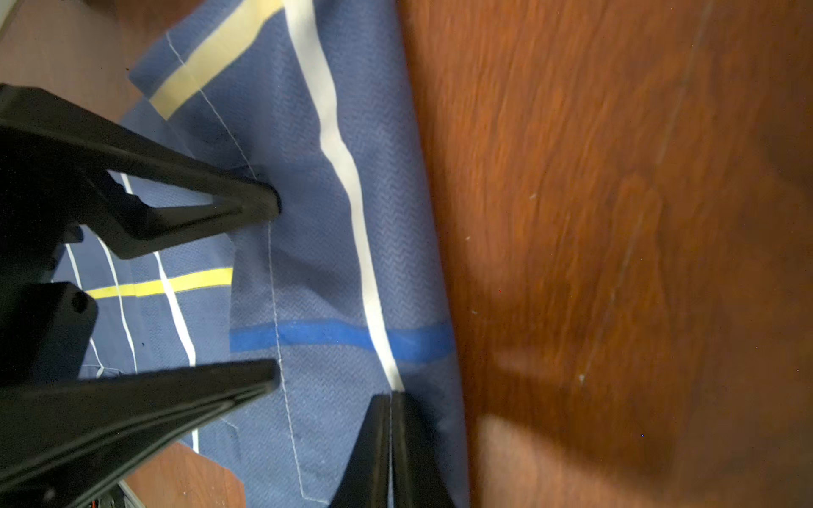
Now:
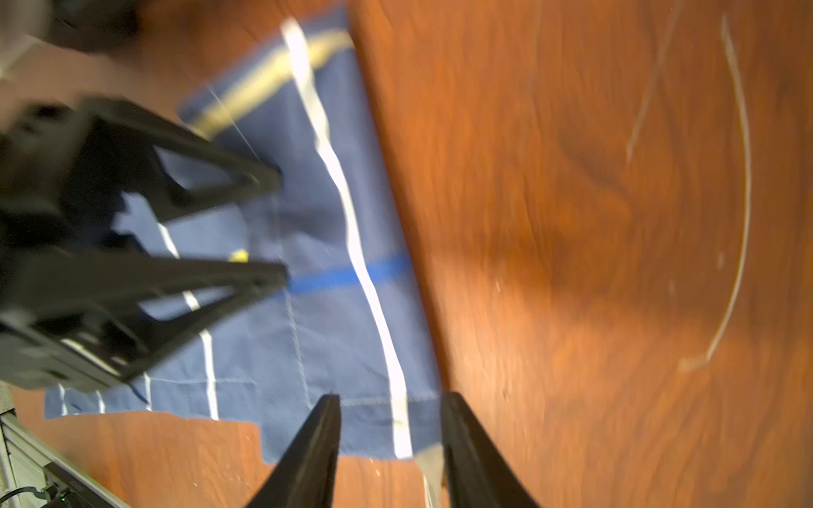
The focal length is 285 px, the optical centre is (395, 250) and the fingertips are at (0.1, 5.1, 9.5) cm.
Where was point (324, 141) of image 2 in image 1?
[332, 127]
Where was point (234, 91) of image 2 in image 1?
[203, 45]
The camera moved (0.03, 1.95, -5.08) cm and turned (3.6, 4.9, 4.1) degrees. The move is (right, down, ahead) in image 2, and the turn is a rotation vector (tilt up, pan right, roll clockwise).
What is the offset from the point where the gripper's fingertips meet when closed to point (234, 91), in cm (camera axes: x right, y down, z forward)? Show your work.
Same point in image 1: (203, 45)
Lens distortion: small
Corrected for the turn = (203, 45) rotated by (-3.6, -4.9, -4.1) degrees = (160, 74)
Shift in x = 160 - 234 = -74 px
Pixels from centre = 160 - 395 = -235 px
Depth = (focal length * move right - pixels from centre * move ahead) / shift = (285 * 0.03 - (-235) * (-5.08)) / (-74) = (8.55 - 1193.8) / (-74) = -1185.25 / (-74) = 16.0 cm
Right of the camera ≈ -9.1 cm
Down from the camera ≈ -8.4 cm
Offset = (right, down, depth) - fingertips = (-9.1, -8.4, 16.0) - (0.1, 5.1, 9.5) = (-9.2, -13.5, 6.5) cm
Between the fingers? no
